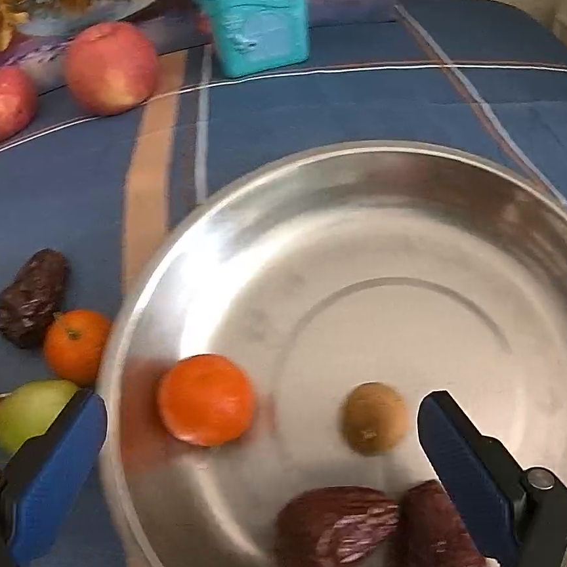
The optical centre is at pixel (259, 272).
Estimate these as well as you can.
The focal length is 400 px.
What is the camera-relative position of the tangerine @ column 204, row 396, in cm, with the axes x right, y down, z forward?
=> (-2.0, 4.0, 13.9)
